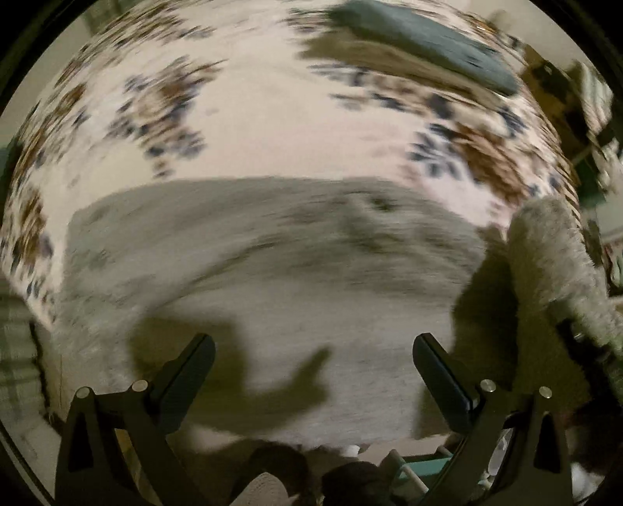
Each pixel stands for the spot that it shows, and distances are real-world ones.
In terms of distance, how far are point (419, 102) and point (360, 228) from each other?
0.237 meters

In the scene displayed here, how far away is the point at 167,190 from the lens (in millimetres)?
197

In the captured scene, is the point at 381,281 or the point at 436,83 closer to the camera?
the point at 381,281

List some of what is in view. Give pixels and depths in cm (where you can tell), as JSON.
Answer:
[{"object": "flowered bedspread", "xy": [265, 117], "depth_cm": 22.9}, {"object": "fluffy grey pants", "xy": [273, 273], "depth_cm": 20.5}, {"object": "flat grey-blue cushion", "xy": [421, 43]}]

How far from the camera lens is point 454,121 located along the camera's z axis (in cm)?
26.0

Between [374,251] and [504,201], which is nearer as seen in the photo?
[374,251]

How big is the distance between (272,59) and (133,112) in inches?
8.52

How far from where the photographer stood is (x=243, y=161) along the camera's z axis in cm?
21.9

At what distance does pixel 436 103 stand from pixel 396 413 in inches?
15.65

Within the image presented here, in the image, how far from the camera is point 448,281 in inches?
8.38

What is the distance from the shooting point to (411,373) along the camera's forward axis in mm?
204

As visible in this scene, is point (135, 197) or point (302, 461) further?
point (302, 461)

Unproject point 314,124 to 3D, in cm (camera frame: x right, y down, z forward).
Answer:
(0.1, -15.4, 23.3)

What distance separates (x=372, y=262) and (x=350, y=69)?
279mm

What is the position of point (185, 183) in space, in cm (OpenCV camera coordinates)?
(-12.4, -7.8, 20.0)

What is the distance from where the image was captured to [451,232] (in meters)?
0.195

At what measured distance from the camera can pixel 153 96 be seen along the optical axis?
22.4cm

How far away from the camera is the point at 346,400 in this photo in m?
0.196
